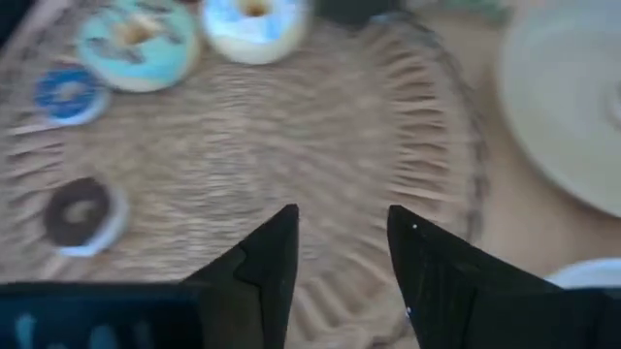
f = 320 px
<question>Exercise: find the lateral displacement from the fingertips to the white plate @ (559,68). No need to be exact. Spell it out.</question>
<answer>Eight inches to the right.</answer>
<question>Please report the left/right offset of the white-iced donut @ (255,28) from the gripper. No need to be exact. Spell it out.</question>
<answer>Two inches to the left.</answer>
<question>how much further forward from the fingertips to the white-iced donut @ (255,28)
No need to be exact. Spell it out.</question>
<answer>Six inches.</answer>
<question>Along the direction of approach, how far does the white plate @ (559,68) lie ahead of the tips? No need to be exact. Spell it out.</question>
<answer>Seven inches.</answer>
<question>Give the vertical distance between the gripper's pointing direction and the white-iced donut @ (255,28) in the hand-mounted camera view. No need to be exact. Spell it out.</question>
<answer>Three inches up.</answer>
